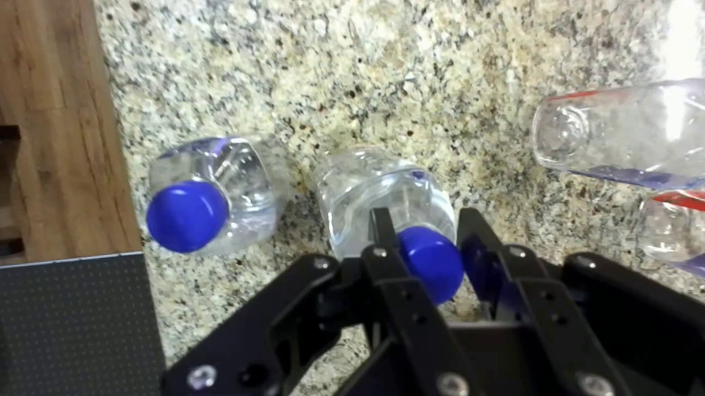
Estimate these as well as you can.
Q: Along the camera axes (x right, y down, z forward), how far is the bottle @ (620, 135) from the camera in each direction? Give signed values in centimeters.
A: [16.1, -3.9, 24.6]
